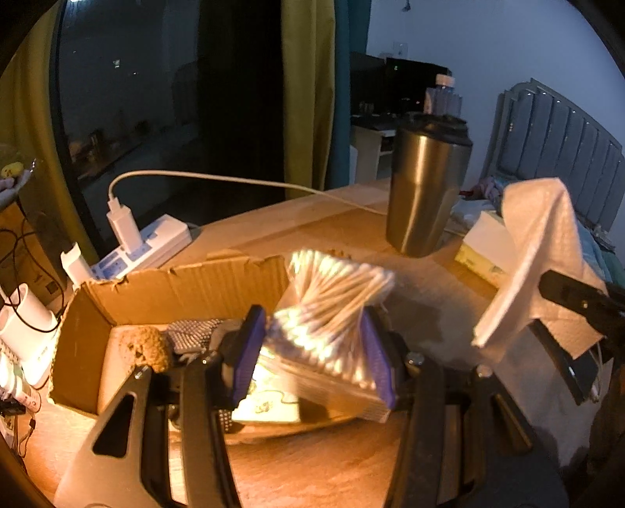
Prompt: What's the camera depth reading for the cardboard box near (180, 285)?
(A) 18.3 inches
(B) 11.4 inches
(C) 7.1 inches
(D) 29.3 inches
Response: (C) 7.1 inches

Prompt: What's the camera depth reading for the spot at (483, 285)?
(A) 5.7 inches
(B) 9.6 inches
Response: (B) 9.6 inches

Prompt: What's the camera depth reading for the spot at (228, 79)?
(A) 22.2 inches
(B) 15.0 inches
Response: (A) 22.2 inches

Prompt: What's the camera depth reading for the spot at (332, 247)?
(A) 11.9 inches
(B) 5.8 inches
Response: (A) 11.9 inches

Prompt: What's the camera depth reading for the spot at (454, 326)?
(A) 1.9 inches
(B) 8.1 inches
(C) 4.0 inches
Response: (B) 8.1 inches

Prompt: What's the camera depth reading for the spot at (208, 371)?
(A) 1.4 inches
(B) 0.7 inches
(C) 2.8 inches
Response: (C) 2.8 inches

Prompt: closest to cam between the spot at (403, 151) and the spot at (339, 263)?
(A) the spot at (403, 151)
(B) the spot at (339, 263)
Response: (B) the spot at (339, 263)

